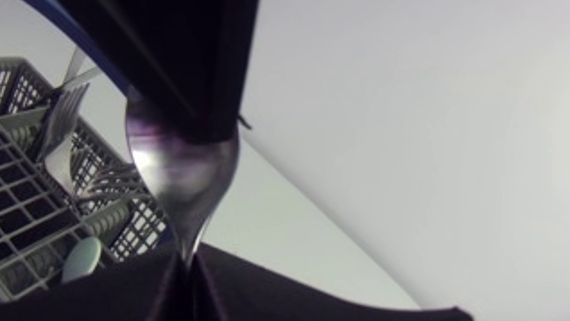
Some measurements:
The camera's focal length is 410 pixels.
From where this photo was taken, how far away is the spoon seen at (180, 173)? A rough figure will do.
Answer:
0.09 m
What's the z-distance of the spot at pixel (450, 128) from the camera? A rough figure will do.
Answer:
0.72 m
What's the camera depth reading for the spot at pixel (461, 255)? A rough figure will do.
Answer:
0.76 m
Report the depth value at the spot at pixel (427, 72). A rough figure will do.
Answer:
0.71 m
